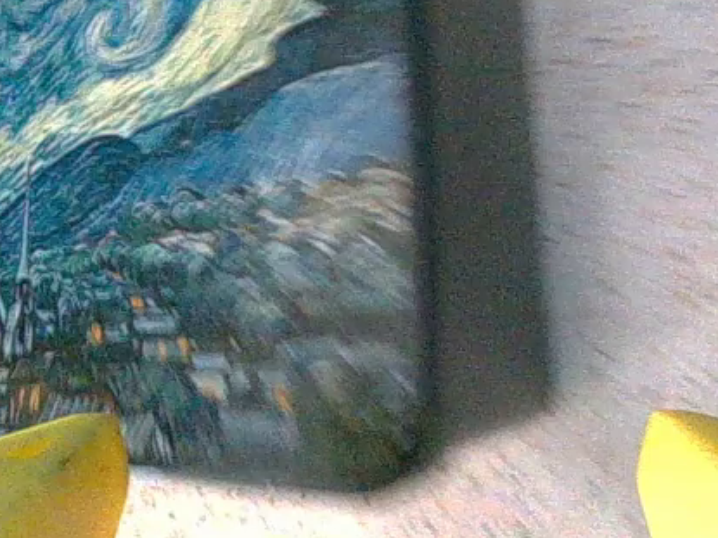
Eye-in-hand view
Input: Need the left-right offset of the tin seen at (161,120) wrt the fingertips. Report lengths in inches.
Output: 1.8 to the left
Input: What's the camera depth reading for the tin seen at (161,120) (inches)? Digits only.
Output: 5.7
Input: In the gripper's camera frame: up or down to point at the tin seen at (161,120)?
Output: up
